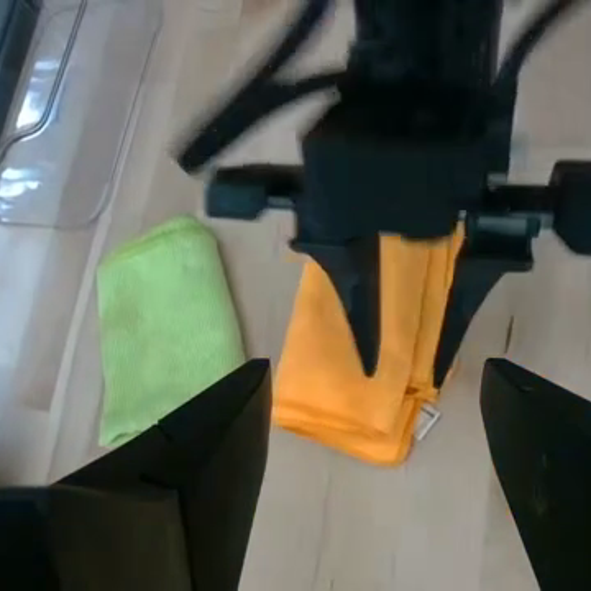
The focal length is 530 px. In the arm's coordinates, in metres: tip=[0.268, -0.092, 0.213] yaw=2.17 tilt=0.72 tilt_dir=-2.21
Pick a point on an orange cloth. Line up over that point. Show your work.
Orange cloth: pixel (345, 409)
Where the gripper would land: (450, 450)
Gap right in the image ≈ -0.058 m
Gap up in the image ≈ 0.024 m
Image right, in the arm's axes = (cos(yaw), sin(yaw)) = (cos(2.17), sin(2.17)) = (-0.564, 0.826)
Image up, in the arm's axes = (-sin(yaw), cos(yaw)) = (-0.826, -0.564)
Move = gap right × image right + gap up × image up = -0.058 × (-0.564, 0.826) + 0.024 × (-0.826, -0.564) = (0.013, -0.061) m
Goal = tip + move = (0.268, -0.092) + (0.013, -0.061) = (0.281, -0.153) m
Length of the move = √(0.013² + (-0.061)²) = 0.062 m
Lined up before the move (within 0.02 m)? 0.062 ≥ 0.02, so no
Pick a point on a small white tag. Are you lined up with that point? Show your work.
Small white tag: pixel (429, 416)
Where the gripper would land: (450, 450)
Gap right in the image ≈ -0.011 m
Gap up in the image ≈ 0.021 m
Image right, in the arm's axes = (cos(yaw), sin(yaw)) = (cos(2.17), sin(2.17)) = (-0.564, 0.826)
Image up, in the arm's axes = (-sin(yaw), cos(yaw)) = (-0.826, -0.564)
Move = gap right × image right + gap up × image up = -0.011 × (-0.564, 0.826) + 0.021 × (-0.826, -0.564) = (-0.011, -0.021) m
Goal = tip + move = (0.268, -0.092) + (-0.011, -0.021) = (0.257, -0.113) m
Length of the move = √((-0.011)² + (-0.021)²) = 0.024 m
Lined up (within 0.02 m)? 0.024 ≥ 0.02, so no
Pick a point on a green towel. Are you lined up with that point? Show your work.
Green towel: pixel (169, 334)
Where the gripper would land: (450, 450)
Gap right in the image ≈ -0.187 m
Gap up in the image ≈ 0.082 m
Image right, in the arm's axes = (cos(yaw), sin(yaw)) = (cos(2.17), sin(2.17)) = (-0.564, 0.826)
Image up, in the arm's axes = (-sin(yaw), cos(yaw)) = (-0.826, -0.564)
Move = gap right × image right + gap up × image up = -0.187 × (-0.564, 0.826) + 0.082 × (-0.826, -0.564) = (0.038, -0.201) m
Goal = tip + move = (0.268, -0.092) + (0.038, -0.201) = (0.306, -0.293) m
Length of the move = √(0.038² + (-0.201)²) = 0.205 m
Lined up (within 0.02 m)? 0.205 ≥ 0.02, so no
